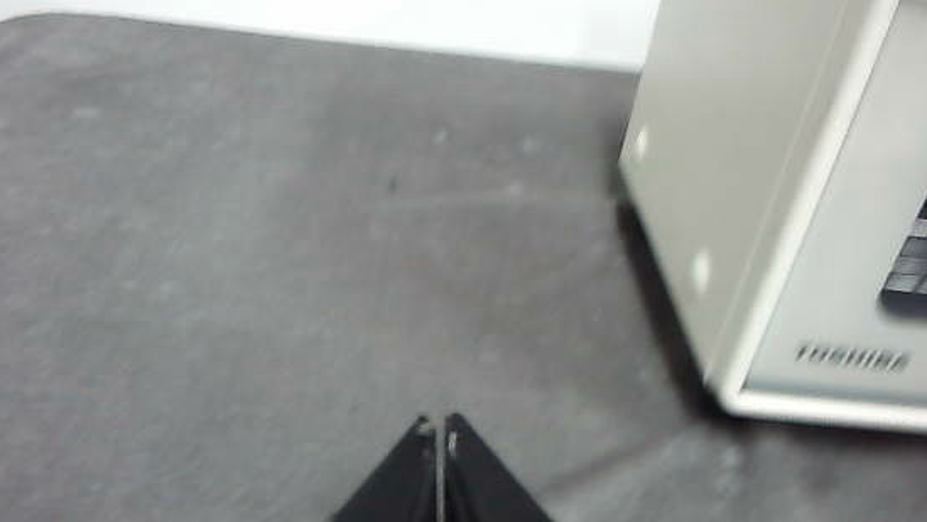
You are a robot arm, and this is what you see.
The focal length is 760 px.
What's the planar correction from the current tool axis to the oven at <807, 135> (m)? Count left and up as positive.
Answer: (-0.109, 0.023)
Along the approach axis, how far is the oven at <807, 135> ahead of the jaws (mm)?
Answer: 125
